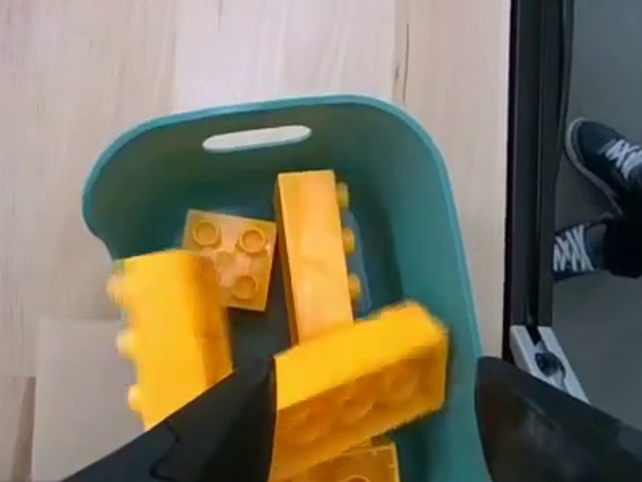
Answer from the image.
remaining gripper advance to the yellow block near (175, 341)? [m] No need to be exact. ~0.04 m
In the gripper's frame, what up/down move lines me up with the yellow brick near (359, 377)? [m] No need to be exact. down by 0.02 m
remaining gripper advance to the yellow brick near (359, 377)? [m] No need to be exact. ~0.04 m
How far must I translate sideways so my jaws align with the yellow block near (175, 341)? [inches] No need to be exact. left by 2 in
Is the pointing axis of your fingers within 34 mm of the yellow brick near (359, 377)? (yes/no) yes
